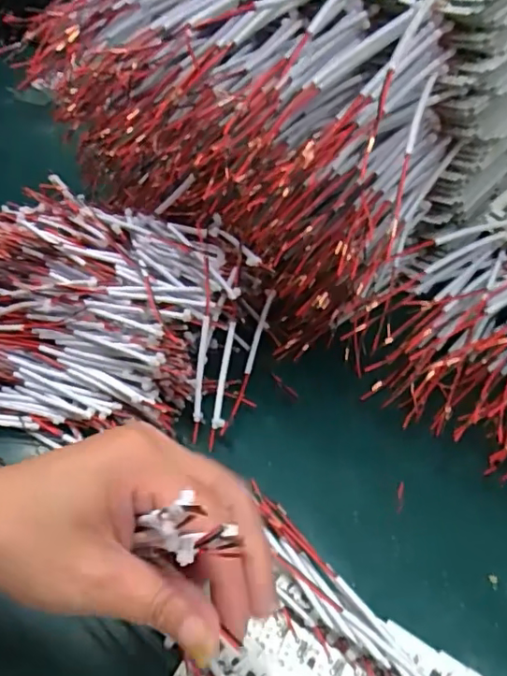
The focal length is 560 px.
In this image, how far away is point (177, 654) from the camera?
298 mm

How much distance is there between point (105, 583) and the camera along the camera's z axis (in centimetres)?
19.8

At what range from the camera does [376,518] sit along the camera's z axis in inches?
14.01

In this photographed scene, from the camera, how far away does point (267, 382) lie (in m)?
0.432

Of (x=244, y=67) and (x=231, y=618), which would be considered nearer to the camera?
(x=231, y=618)

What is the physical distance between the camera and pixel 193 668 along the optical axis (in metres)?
0.291

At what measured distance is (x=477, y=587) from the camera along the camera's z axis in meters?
0.322

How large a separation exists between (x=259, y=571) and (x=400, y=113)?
0.274 metres

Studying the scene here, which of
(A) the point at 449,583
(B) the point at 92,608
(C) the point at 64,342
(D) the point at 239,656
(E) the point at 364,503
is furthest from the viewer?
(C) the point at 64,342

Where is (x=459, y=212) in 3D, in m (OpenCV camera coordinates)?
(0.163, -0.099, 0.455)

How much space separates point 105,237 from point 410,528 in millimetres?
292

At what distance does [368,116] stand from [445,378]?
191 millimetres

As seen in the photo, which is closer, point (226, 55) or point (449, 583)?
point (449, 583)

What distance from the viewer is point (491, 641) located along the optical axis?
0.300 m

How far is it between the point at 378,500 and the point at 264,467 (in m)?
0.078

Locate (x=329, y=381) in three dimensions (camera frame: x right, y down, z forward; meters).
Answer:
(0.057, 0.033, 0.427)

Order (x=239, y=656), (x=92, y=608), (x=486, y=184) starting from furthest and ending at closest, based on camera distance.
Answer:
(x=486, y=184) > (x=239, y=656) > (x=92, y=608)

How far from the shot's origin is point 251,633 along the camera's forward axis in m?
0.303

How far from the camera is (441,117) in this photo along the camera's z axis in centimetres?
37.7

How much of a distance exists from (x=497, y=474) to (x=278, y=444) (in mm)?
144

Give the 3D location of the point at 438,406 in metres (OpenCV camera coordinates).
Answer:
(0.131, 0.049, 0.405)

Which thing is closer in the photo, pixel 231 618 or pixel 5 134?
pixel 231 618

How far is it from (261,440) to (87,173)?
0.278m
